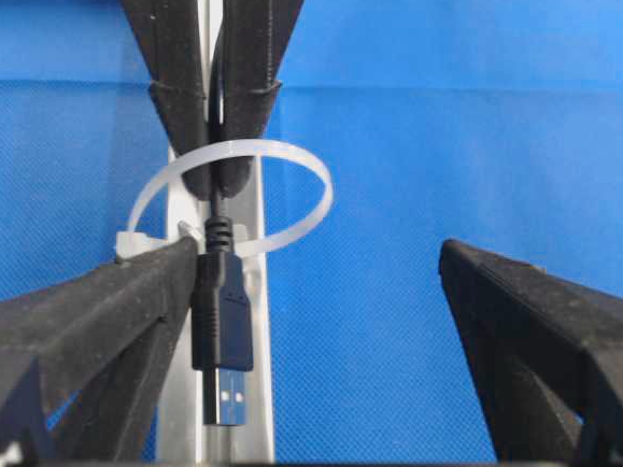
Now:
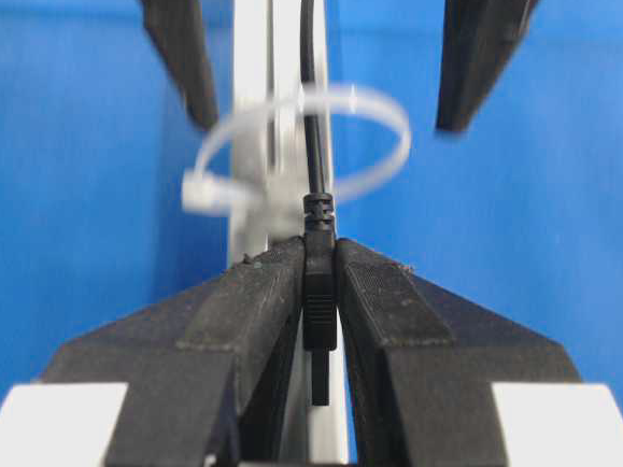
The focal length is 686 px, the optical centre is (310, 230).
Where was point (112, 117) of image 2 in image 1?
[58, 184]
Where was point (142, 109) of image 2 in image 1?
[87, 174]
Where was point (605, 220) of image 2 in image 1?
[534, 261]
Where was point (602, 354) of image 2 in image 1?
hidden
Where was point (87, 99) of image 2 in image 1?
[34, 167]
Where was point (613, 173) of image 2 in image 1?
[541, 217]
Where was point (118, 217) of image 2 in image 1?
[63, 279]
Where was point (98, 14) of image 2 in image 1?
[45, 87]
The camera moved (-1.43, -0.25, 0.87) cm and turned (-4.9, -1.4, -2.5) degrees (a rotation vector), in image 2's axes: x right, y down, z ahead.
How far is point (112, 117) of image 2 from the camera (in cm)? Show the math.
In image 1: (58, 184)
Lens distortion: small
Without the rotation = (58, 184) rotated by (4.9, 1.4, 2.5) degrees = (78, 115)
Parallax in x = 78 - 112 = -34 px
Pixels from centre = 78 - 310 = -232 px
Depth = (focal length * move right - pixels from centre * move ahead) / parallax = (686 * (-1.43) - (-232) * 0.87) / (-34) = (-980.98 - (-201.84)) / (-34) = -779.14 / (-34) = 22.9 cm
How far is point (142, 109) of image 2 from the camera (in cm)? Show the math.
In image 1: (87, 174)
Lens distortion: small
Without the rotation = (87, 174) rotated by (4.9, 1.4, 2.5) degrees = (107, 106)
Parallax in x = 107 - 142 = -35 px
Pixels from centre = 107 - 310 = -203 px
Depth = (focal length * move right - pixels from centre * move ahead) / parallax = (686 * (-1.43) - (-203) * 0.87) / (-35) = (-980.98 - (-176.61)) / (-35) = -804.37 / (-35) = 23.0 cm
